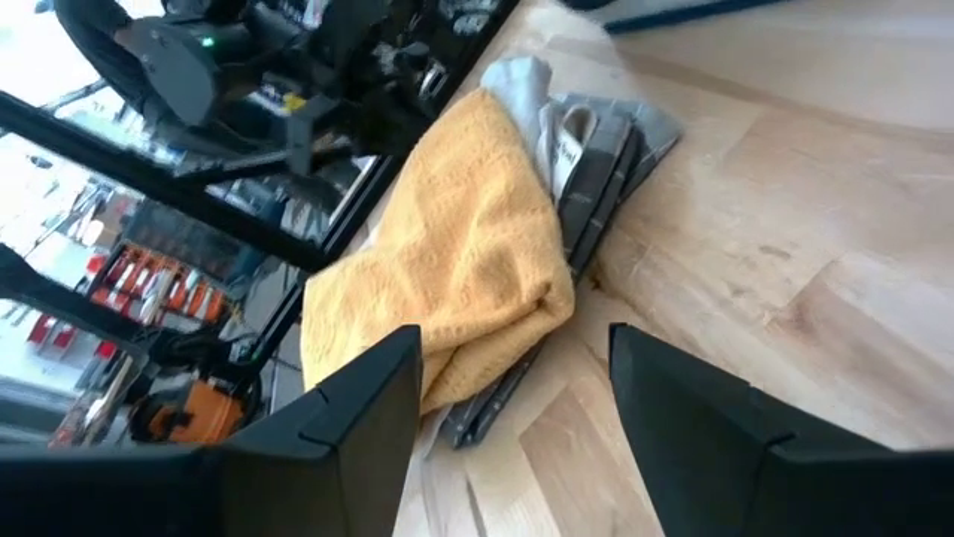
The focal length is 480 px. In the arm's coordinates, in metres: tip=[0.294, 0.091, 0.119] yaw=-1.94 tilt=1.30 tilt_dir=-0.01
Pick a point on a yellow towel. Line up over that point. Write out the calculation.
Yellow towel: pixel (462, 273)
Where the gripper would land: (796, 487)
Offset right in the picture ≈ -0.099 m
Offset up in the picture ≈ 0.130 m
Picture right, in the arm's axes = (cos(yaw), sin(yaw)) = (cos(-1.94), sin(-1.94)) = (-0.361, -0.933)
Picture up, in the arm's axes = (-sin(yaw), cos(yaw)) = (0.933, -0.361)
Move = offset right × picture right + offset up × picture up = -0.099 × (-0.361, -0.933) + 0.130 × (0.933, -0.361) = (0.157, 0.045) m
Target = tip + move = (0.294, 0.091) + (0.157, 0.045) = (0.451, 0.136) m
Length of the move = √(0.157² + 0.045²) = 0.163 m
Lined up before the move (within 0.02 m)? 0.163 ≥ 0.02, so no
